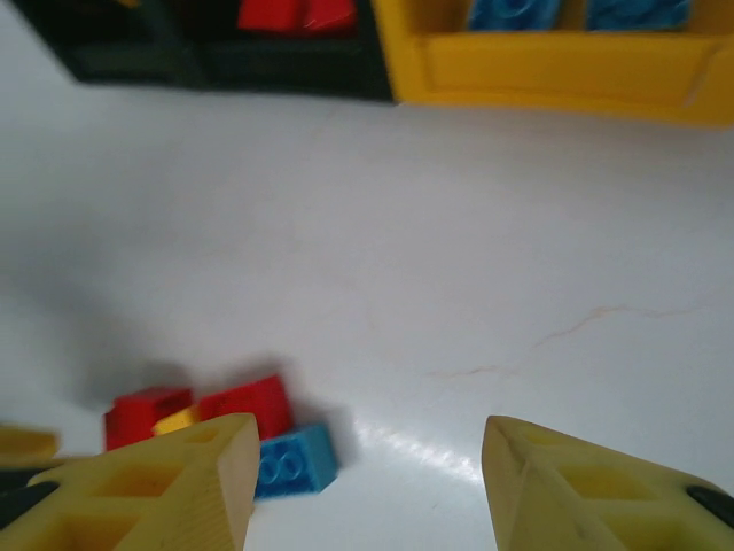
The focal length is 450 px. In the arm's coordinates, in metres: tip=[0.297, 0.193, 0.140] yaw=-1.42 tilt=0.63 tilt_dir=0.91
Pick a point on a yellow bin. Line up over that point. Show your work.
Yellow bin: at (673, 77)
Spot straight below the gripper: (494, 343)
Error right in the picture ≈ 0.063 m
Error up in the picture ≈ 0.096 m
Picture right, in the arm's axes = (cos(yaw), sin(yaw)) = (cos(-1.42), sin(-1.42)) = (0.150, -0.989)
Picture up, in the arm's axes = (-sin(yaw), cos(yaw)) = (0.989, 0.150)
Move = error right × picture right + error up × picture up = 0.063 × (0.150, -0.989) + 0.096 × (0.989, 0.150) = (0.104, -0.048) m
Target = tip + move = (0.297, 0.193) + (0.104, -0.048) = (0.401, 0.145) m
Length of the move = √(0.104² + (-0.048)²) = 0.115 m
Lined up before moving (within 0.02 m)? 0.115 ≥ 0.02, so no
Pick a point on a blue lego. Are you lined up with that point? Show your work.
Blue lego: at (508, 22)
Spot straight below the gripper: (494, 343)
Error right in the picture ≈ 0.010 m
Error up in the picture ≈ 0.131 m
Picture right, in the arm's axes = (cos(yaw), sin(yaw)) = (cos(-1.42), sin(-1.42)) = (0.150, -0.989)
Picture up, in the arm's axes = (-sin(yaw), cos(yaw)) = (0.989, 0.150)
Move = error right × picture right + error up × picture up = 0.010 × (0.150, -0.989) + 0.131 × (0.989, 0.150) = (0.131, 0.010) m
Target = tip + move = (0.297, 0.193) + (0.131, 0.010) = (0.428, 0.203) m
Length of the move = √(0.131² + 0.010²) = 0.131 m
Lined up (within 0.02 m)? 0.131 ≥ 0.02, so no
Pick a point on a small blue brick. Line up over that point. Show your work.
Small blue brick: at (296, 459)
Spot straight below the gripper: (494, 343)
Error right in the picture ≈ -0.096 m
Error up in the picture ≈ -0.066 m
Picture right, in the arm's axes = (cos(yaw), sin(yaw)) = (cos(-1.42), sin(-1.42)) = (0.150, -0.989)
Picture up, in the arm's axes = (-sin(yaw), cos(yaw)) = (0.989, 0.150)
Move = error right × picture right + error up × picture up = -0.096 × (0.150, -0.989) + (-0.066) × (0.989, 0.150) = (-0.080, 0.085) m
Target = tip + move = (0.297, 0.193) + (-0.080, 0.085) = (0.217, 0.278) m
Length of the move = √((-0.080)² + 0.085²) = 0.117 m
Lined up before moving (within 0.02 m)? 0.117 ≥ 0.02, so no
